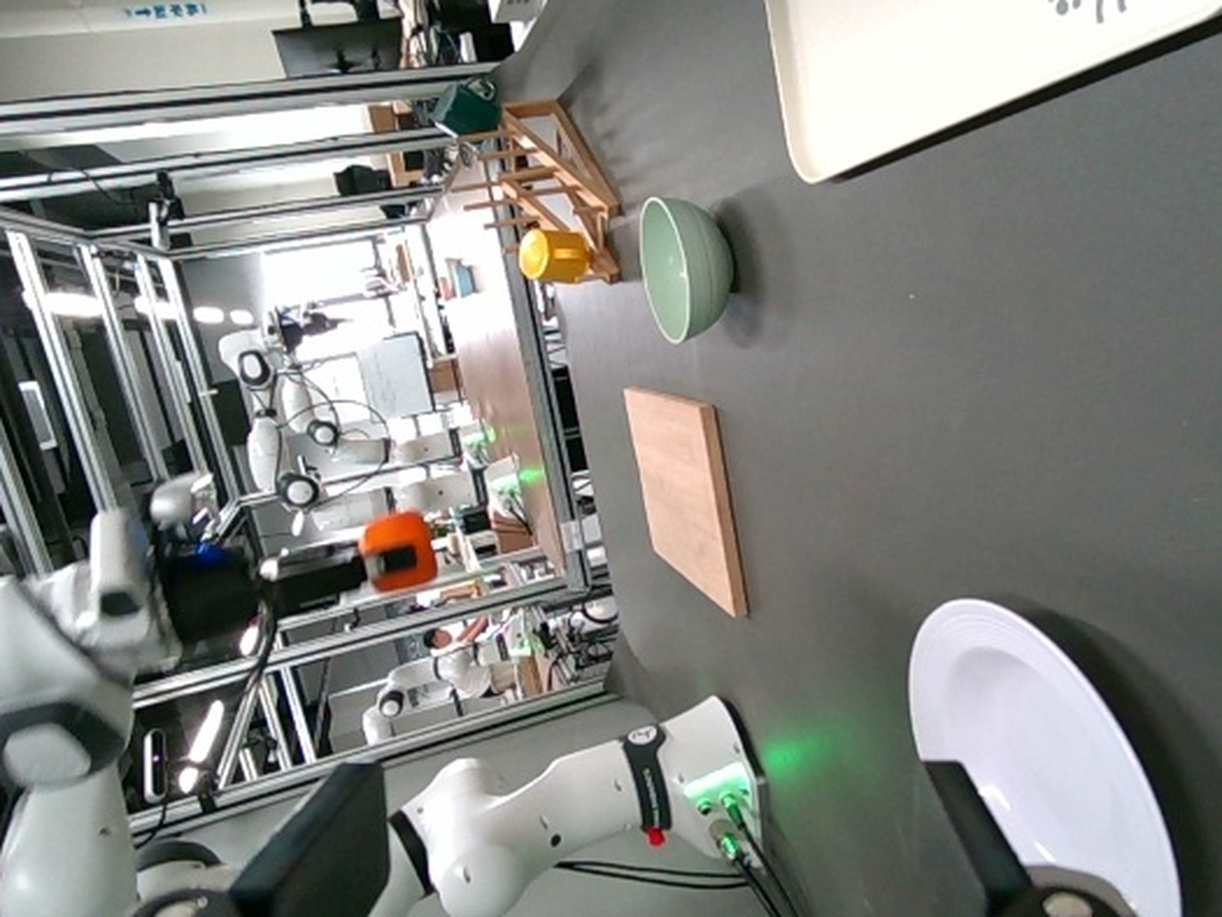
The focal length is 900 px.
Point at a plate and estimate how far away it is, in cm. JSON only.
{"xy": [1004, 704], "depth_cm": 54.3}
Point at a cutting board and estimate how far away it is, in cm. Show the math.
Pixel: (673, 429)
Edges: (669, 397), (701, 589)
Apparent span = √((701 - 669)² + (589 - 397)²) = 195 px
True span ≈ 24.1 cm
Distance = focal length · true span / apparent span = 900 · 24.1 / 195 = 111.2 cm
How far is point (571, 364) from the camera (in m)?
1.639
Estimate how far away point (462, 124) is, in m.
1.244
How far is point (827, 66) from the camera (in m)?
0.576
